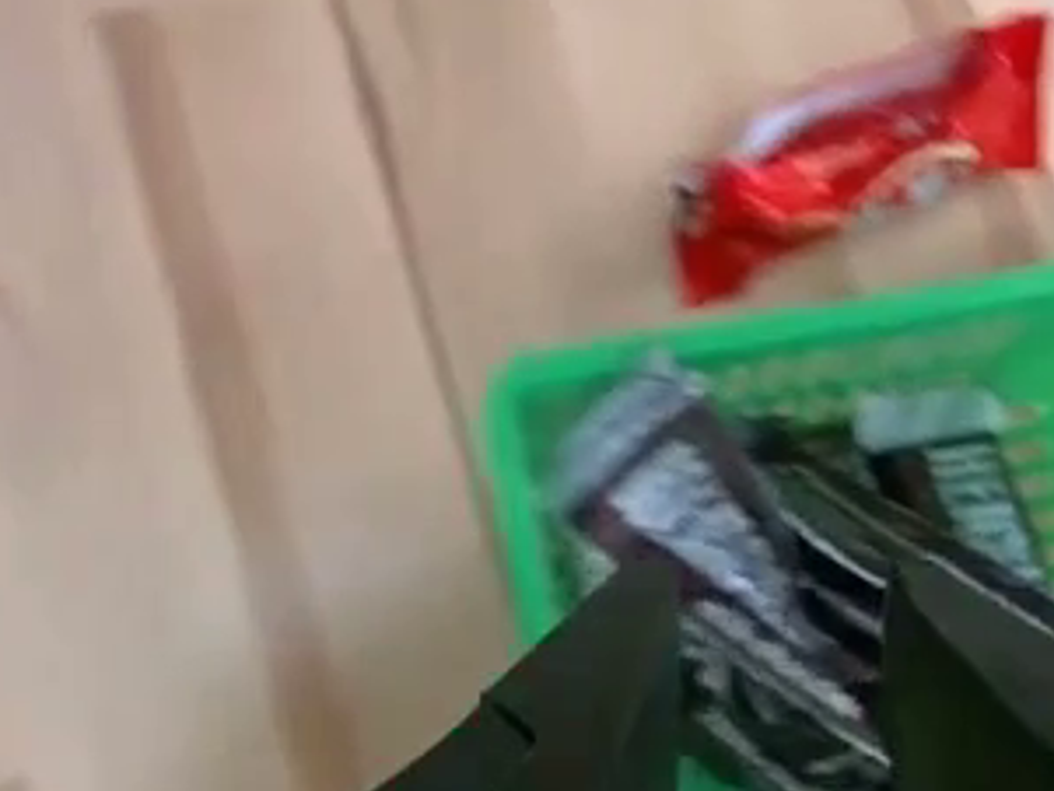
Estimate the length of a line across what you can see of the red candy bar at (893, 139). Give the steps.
True size ≈ 8.2 cm
Edges: (676, 231), (1040, 77)
Apparent size = √((1040 − 676)² + (231 − 77)²) = 395 px
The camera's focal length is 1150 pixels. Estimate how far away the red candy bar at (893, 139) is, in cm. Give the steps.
Distance = focal length × true size ÷ apparent size = 1150 × 8.2 ÷ 395 = 23.9 cm
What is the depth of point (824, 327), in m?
0.175
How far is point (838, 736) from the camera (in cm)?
18.2
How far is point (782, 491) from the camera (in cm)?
18.9
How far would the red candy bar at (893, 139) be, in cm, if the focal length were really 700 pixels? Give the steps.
Distance = focal length × true size ÷ apparent size = 700 × 8.2 ÷ 395 = 14.5 cm
